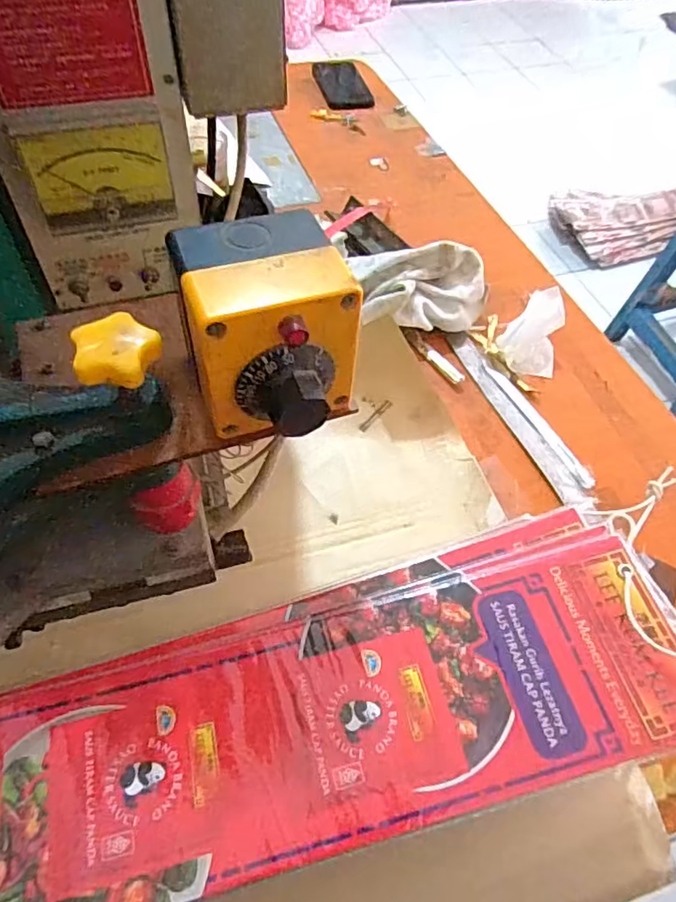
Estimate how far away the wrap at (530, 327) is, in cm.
59.6
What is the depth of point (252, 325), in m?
0.231
